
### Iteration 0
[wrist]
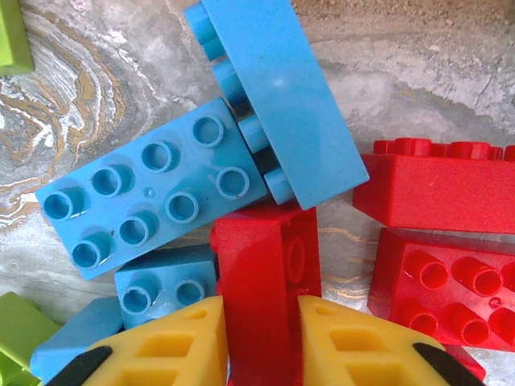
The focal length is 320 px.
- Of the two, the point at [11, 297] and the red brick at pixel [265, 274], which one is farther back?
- The point at [11, 297] is the farther one.

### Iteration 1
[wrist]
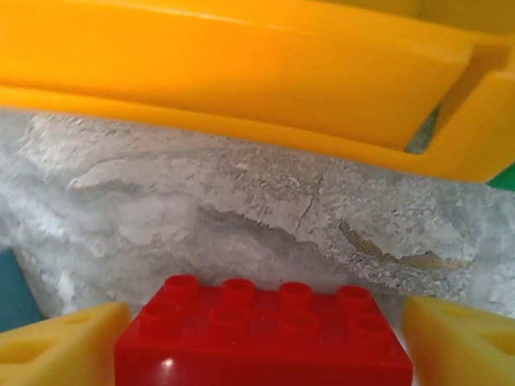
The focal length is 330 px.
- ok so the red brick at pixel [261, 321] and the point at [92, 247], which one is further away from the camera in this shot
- It's the point at [92, 247].
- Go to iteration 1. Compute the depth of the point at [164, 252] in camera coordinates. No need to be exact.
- Estimated at 10 centimeters.

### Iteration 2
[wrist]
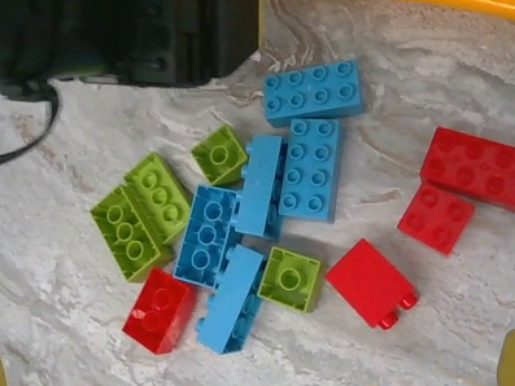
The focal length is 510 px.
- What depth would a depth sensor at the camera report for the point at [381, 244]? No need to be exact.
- Its depth is about 31 centimeters.
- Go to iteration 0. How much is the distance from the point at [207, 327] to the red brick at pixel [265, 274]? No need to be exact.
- 2 centimeters

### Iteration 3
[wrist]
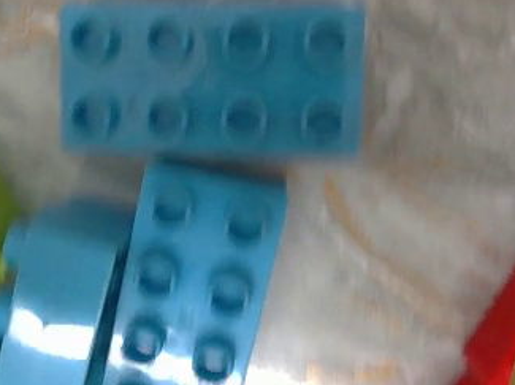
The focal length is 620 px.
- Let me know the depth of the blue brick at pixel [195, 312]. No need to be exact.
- Approximately 14 centimeters.
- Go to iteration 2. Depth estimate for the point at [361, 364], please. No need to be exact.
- Around 30 centimeters.
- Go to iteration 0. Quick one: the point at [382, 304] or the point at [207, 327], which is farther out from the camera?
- Looks like the point at [382, 304].
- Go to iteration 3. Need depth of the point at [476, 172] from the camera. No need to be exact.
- Maybe 15 centimeters.
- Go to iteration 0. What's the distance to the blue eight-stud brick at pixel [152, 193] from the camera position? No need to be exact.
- About 9 centimeters.
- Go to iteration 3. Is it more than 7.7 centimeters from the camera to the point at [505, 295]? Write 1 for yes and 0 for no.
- 1
